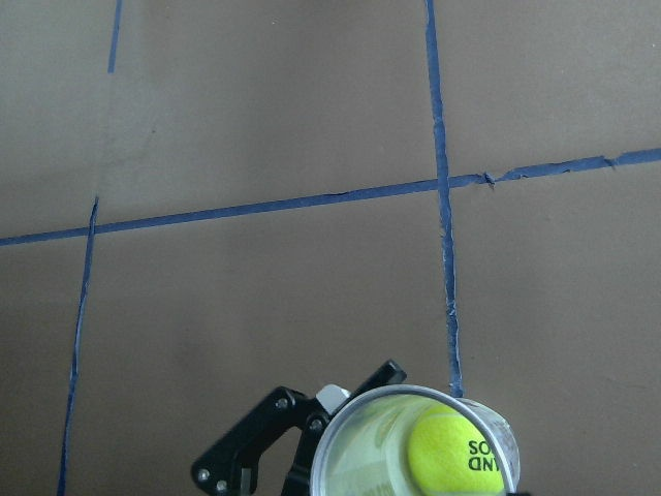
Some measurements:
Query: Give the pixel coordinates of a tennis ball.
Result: [454, 455]
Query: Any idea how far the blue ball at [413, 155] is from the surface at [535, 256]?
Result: not found
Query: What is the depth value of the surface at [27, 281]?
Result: 0.571 meters
